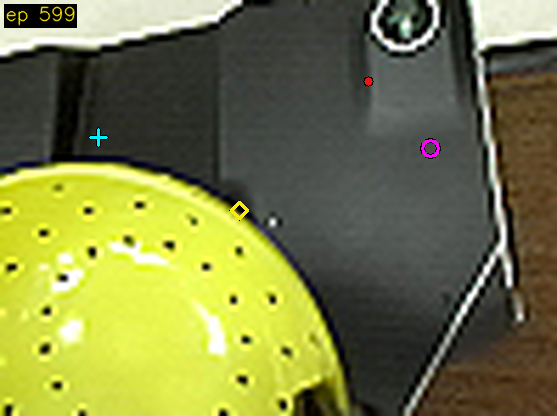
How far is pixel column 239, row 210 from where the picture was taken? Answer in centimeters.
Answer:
~44.6 cm
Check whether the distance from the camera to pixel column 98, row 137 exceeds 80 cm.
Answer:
No
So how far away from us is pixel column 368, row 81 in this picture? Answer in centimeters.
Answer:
~43.6 cm
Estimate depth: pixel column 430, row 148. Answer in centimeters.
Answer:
~41.7 cm
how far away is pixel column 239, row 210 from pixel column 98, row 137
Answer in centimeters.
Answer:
~21.5 cm
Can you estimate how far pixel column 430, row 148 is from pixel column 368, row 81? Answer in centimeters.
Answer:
~7.9 cm
